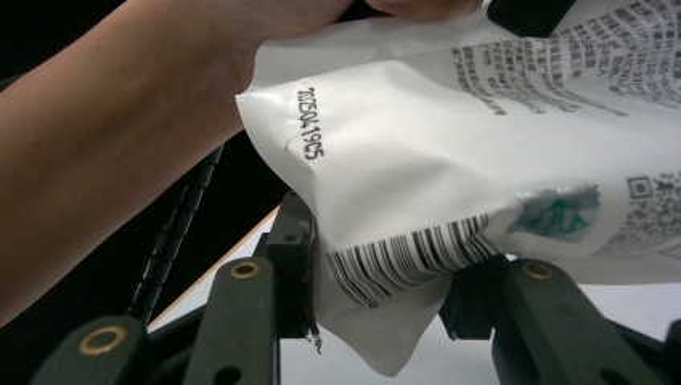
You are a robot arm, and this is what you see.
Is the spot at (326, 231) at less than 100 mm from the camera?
Yep.
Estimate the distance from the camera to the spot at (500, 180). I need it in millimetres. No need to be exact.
~68 mm.
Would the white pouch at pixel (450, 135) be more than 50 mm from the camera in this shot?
Yep.
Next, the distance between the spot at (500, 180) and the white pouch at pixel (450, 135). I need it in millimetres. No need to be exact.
~14 mm.
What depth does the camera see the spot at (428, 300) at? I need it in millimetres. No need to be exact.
~85 mm.
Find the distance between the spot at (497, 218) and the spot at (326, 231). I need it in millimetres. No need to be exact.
~35 mm.
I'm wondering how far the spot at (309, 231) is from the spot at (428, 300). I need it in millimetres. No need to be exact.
~34 mm.
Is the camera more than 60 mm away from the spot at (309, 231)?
Yep.
